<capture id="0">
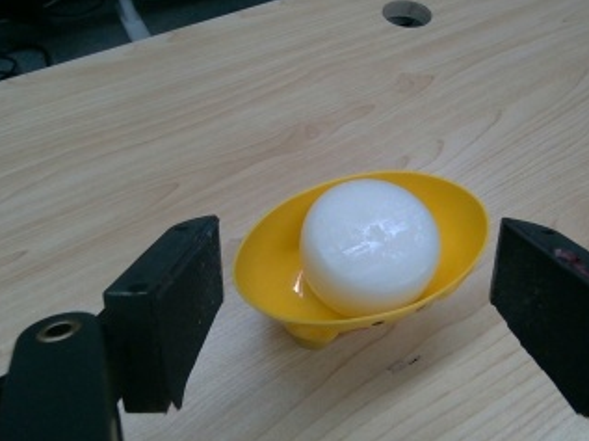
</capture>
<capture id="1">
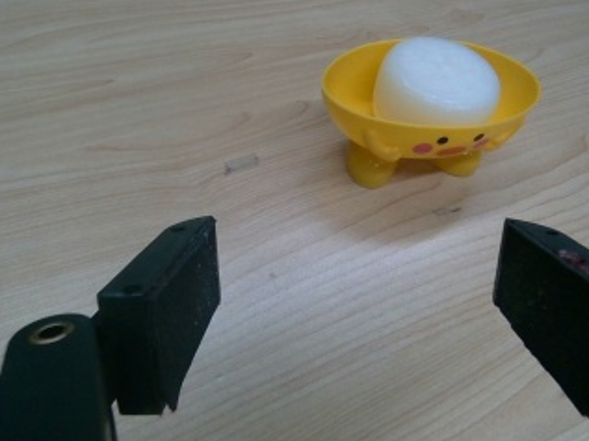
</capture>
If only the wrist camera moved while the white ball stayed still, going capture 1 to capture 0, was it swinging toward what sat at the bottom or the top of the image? the top
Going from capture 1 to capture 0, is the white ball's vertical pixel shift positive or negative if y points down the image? positive
